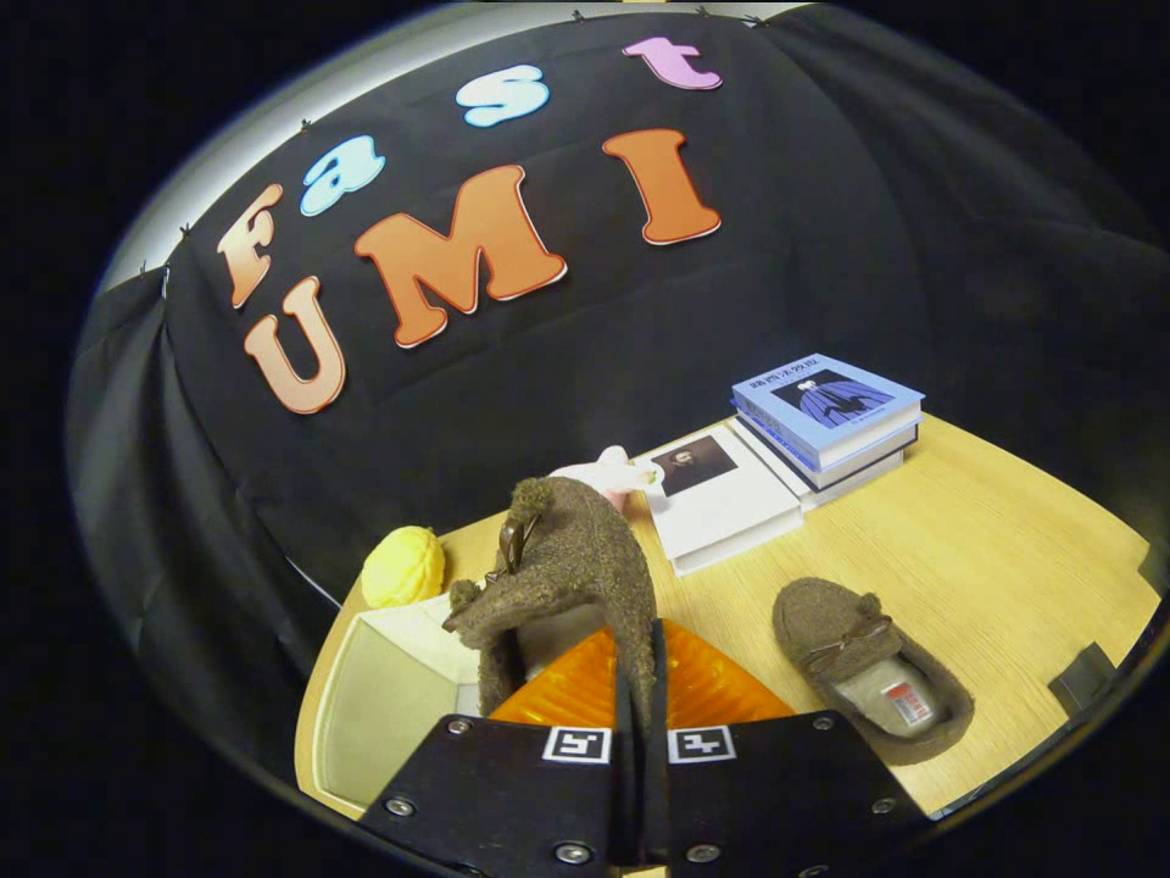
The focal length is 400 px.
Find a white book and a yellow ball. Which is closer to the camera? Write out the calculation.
White book: pixel (723, 507), depth ≈ 46.3 cm
Yellow ball: pixel (404, 568), depth ≈ 51.8 cm
Depths: 46.3 < 51.8
Closer: white book
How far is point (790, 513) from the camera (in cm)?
42.8
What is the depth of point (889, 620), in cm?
21.6
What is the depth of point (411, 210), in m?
0.52
